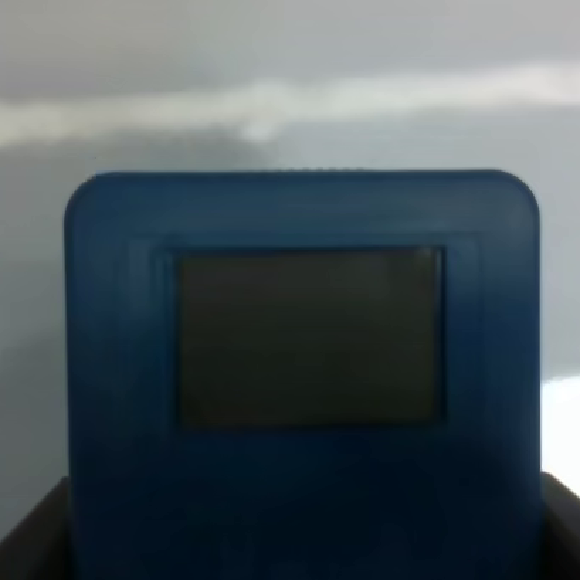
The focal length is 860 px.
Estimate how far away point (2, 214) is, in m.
0.163
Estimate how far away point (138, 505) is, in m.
0.104
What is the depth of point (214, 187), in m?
0.104
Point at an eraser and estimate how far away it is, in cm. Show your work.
Pixel: (299, 326)
Endpoints: (69, 428), (537, 425)
Apparent size = √((537 − 69)² + (428 − 425)²) = 468 px
Real size ≈ 5.7 cm
Distance = focal length × real size ÷ apparent size = 860 × 5.7 ÷ 468 = 10.5 cm
